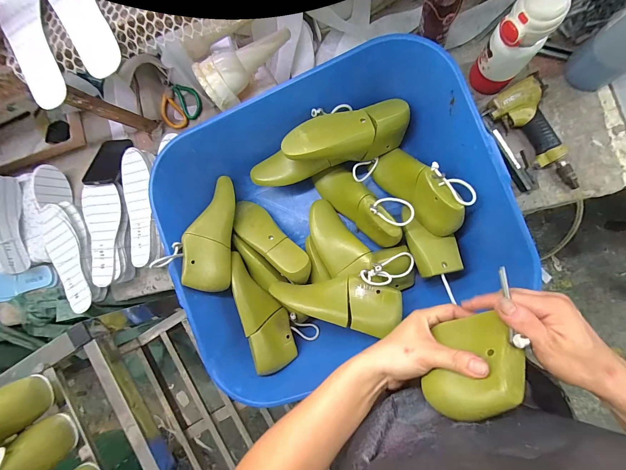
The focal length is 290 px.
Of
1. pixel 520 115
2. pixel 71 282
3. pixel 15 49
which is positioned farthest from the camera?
pixel 71 282

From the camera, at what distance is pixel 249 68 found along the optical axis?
51.1 cm

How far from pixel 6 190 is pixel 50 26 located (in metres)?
0.484

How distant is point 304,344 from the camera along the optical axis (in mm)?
588

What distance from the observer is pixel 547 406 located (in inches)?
13.86

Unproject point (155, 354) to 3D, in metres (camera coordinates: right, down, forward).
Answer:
(-0.536, 0.406, 0.972)

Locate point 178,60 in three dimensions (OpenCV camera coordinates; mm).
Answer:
(-254, -328, 538)

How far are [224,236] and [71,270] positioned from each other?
450mm

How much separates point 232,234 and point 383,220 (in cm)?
31.0

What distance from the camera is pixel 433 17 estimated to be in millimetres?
506

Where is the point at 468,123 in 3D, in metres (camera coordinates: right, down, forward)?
(0.250, -0.180, 0.459)

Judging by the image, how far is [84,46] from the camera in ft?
1.280

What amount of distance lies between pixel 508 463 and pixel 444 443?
0.056m

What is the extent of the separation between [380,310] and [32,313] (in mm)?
899

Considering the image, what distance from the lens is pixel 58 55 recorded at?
401 mm

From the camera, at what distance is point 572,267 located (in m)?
1.135

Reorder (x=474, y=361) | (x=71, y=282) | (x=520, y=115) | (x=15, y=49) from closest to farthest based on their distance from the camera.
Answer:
(x=474, y=361), (x=15, y=49), (x=520, y=115), (x=71, y=282)

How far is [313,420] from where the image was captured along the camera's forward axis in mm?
308

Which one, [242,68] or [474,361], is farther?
[242,68]

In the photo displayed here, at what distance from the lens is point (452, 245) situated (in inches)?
21.17

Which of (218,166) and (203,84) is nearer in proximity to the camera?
(203,84)

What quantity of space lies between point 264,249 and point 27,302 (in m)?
0.665

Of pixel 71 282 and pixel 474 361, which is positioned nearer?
pixel 474 361
